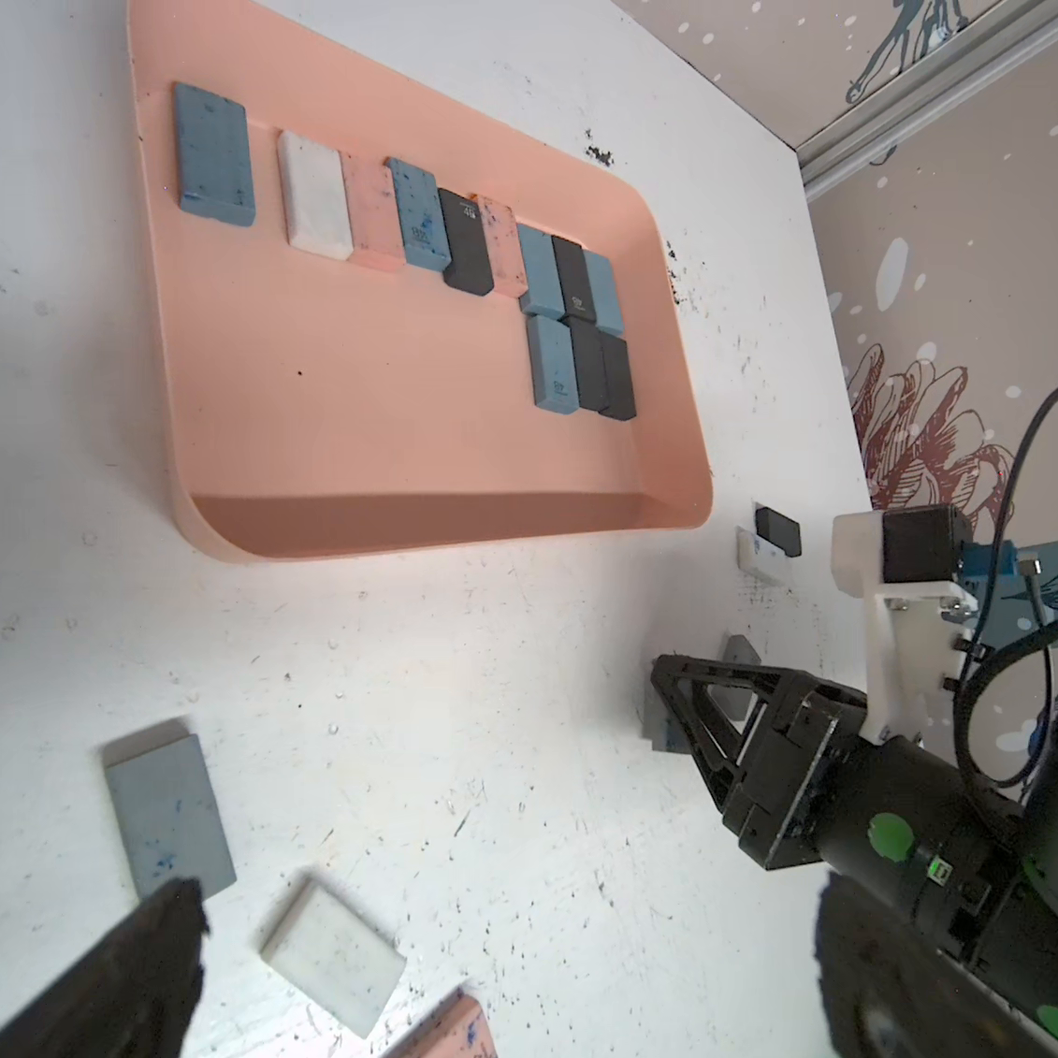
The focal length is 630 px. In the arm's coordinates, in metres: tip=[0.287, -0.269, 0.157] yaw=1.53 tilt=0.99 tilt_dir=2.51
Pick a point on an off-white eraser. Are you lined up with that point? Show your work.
Off-white eraser: pixel (337, 961)
Spot straight below the gripper: (222, 834)
Error right in the picture ≈ 0.041 m
Error up in the picture ≈ -0.038 m
Picture right, in the arm's axes = (cos(yaw), sin(yaw)) = (cos(1.53), sin(1.53)) = (0.041, 0.999)
Picture up, in the arm's axes = (-sin(yaw), cos(yaw)) = (-0.999, 0.041)
Move = error right × picture right + error up × picture up = 0.041 × (0.041, 0.999) + (-0.038) × (-0.999, 0.041) = (0.040, 0.039) m
New position = tip + move = (0.287, -0.269) + (0.040, 0.039) = (0.327, -0.230) m
Length of the move = √(0.040² + 0.039²) = 0.056 m
Lined up (within 0.02 m)? 0.056 ≥ 0.02, so no
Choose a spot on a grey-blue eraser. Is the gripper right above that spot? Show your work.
Grey-blue eraser: pixel (212, 119)
Spot straight below the gripper: (222, 834)
Error right in the picture ≈ -0.036 m
Error up in the picture ≈ 0.233 m
Picture right, in the arm's axes = (cos(yaw), sin(yaw)) = (cos(1.53), sin(1.53)) = (0.041, 0.999)
Picture up, in the arm's axes = (-sin(yaw), cos(yaw)) = (-0.999, 0.041)
Move = error right × picture right + error up × picture up = -0.036 × (0.041, 0.999) + 0.233 × (-0.999, 0.041) = (-0.234, -0.026) m
New position = tip + move = (0.287, -0.269) + (-0.234, -0.026) = (0.053, -0.295) m
Length of the move = √((-0.234)² + (-0.026)²) = 0.235 m
Lined up (within 0.02 m)? 0.235 ≥ 0.02, so no
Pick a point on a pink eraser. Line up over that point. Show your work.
Pink eraser: pixel (369, 177)
Spot straight below the gripper: (222, 834)
Error right in the picture ≈ 0.027 m
Error up in the picture ≈ 0.248 m
Picture right, in the arm's axes = (cos(yaw), sin(yaw)) = (cos(1.53), sin(1.53)) = (0.041, 0.999)
Picture up, in the arm's axes = (-sin(yaw), cos(yaw)) = (-0.999, 0.041)
Move = error right × picture right + error up × picture up = 0.027 × (0.041, 0.999) + 0.248 × (-0.999, 0.041) = (-0.247, 0.037) m
New position = tip + move = (0.287, -0.269) + (-0.247, 0.037) = (0.040, -0.232) m
Length of the move = √((-0.247)² + 0.037²) = 0.250 m
Lined up to begin with (within 0.02 m)? 0.250 ≥ 0.02, so no
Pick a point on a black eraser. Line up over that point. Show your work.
Black eraser: pixel (468, 270)
Spot straight below the gripper: (222, 834)
Error right in the picture ≈ 0.080 m
Error up in the picture ≈ 0.228 m
Picture right, in the arm's axes = (cos(yaw), sin(yaw)) = (cos(1.53), sin(1.53)) = (0.041, 0.999)
Picture up, in the arm's axes = (-sin(yaw), cos(yaw)) = (-0.999, 0.041)
Move = error right × picture right + error up × picture up = 0.080 × (0.041, 0.999) + 0.228 × (-0.999, 0.041) = (-0.224, 0.089) m
New position = tip + move = (0.287, -0.269) + (-0.224, 0.089) = (0.063, -0.180) m
Length of the move = √((-0.224)² + 0.089²) = 0.241 m
Lined up to begin with (within 0.02 m)? 0.241 ≥ 0.02, so no
